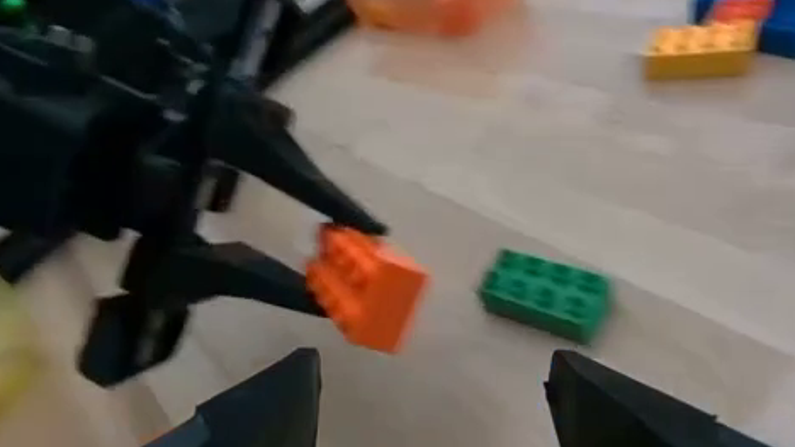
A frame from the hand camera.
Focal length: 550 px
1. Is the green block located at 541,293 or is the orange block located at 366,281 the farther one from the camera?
the green block
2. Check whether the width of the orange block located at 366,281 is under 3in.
yes
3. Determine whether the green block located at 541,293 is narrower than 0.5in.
no
